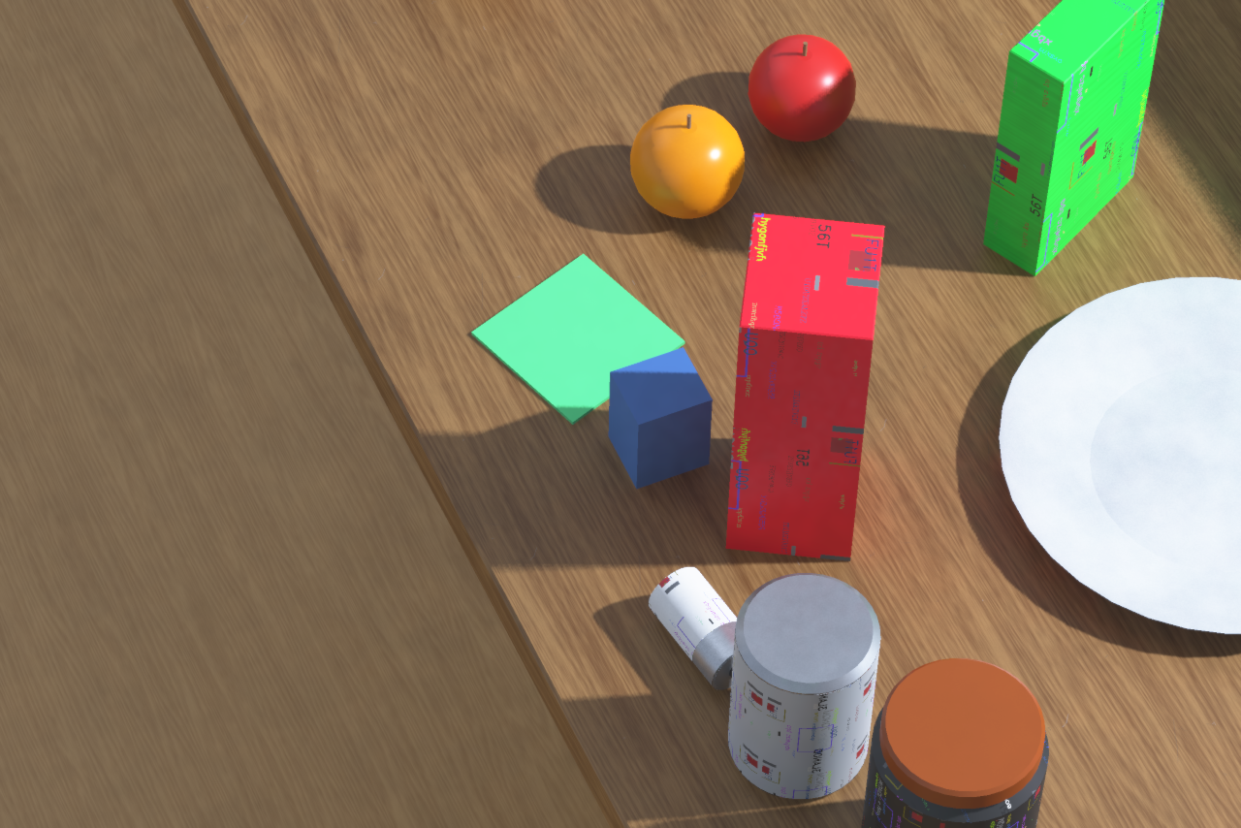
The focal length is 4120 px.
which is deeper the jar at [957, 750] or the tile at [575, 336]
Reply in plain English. Of the pair the jar at [957, 750] and the tile at [575, 336], the one farther out is the tile.
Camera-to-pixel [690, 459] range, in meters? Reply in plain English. In this image, the depth of pixel [690, 459] is roughly 2.28 m.
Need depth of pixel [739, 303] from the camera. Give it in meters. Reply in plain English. The depth of pixel [739, 303] is 2.36 m.
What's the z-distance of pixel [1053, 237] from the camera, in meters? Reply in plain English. Pixel [1053, 237] has a depth from the camera of 2.36 m.
